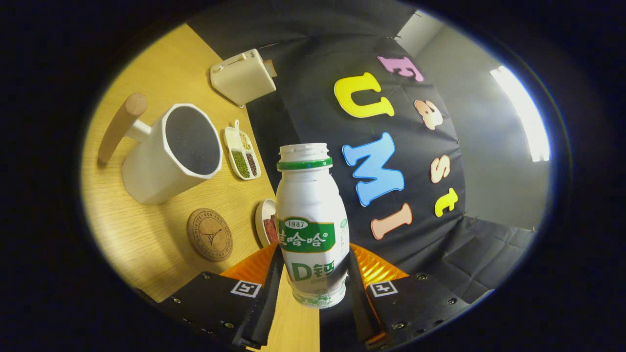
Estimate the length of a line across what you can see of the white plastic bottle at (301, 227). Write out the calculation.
Real span ≈ 4.9 cm
Edge pixels: (277, 231), (347, 220)
Apparent span = √((347 - 277)² + (231 - 220)²) = 71 px
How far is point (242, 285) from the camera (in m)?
0.06
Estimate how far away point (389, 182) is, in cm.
82.2
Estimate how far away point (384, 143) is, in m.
0.80
